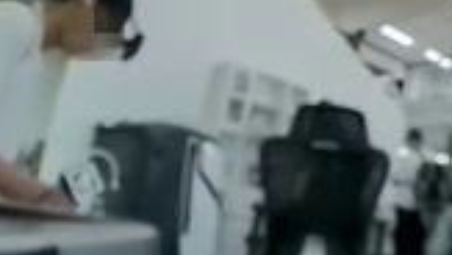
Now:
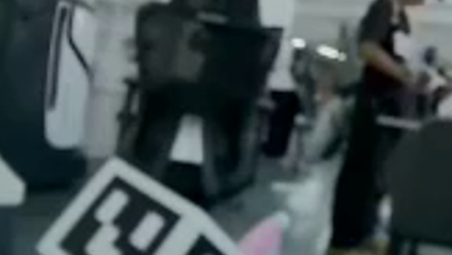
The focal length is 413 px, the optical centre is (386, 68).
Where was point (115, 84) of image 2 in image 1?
[242, 209]
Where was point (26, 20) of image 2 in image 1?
[159, 155]
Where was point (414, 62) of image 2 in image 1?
out of view
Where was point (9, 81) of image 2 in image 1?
[147, 210]
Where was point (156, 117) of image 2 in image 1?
[282, 239]
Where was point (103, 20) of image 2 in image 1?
[228, 151]
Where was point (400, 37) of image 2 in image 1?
out of view
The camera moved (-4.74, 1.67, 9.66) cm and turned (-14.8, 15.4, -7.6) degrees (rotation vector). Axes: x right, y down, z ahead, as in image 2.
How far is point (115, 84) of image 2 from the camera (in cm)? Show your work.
Same point in image 1: (242, 209)
Lens distortion: too large to triangulate
Estimated depth ≈ 303.5 cm
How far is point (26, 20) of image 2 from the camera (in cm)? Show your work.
Same point in image 1: (159, 155)
Lens distortion: too large to triangulate
Estimated depth ≈ 155.2 cm
